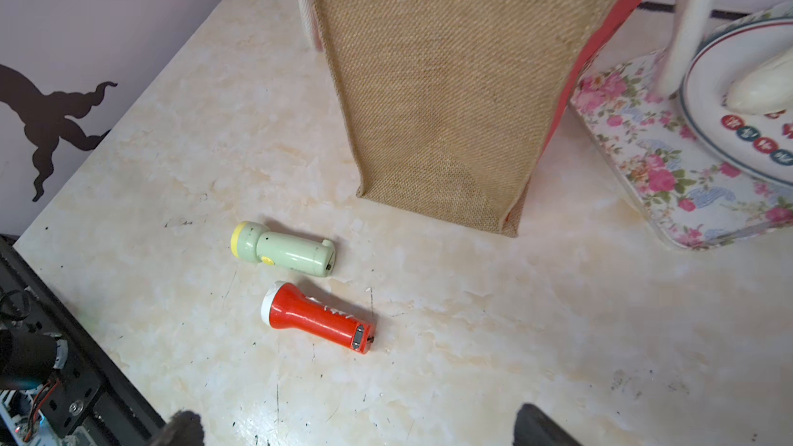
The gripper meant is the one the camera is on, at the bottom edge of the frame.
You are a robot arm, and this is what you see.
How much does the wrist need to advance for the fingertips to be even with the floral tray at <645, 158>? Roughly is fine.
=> 0.28 m
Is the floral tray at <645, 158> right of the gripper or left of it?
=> Right
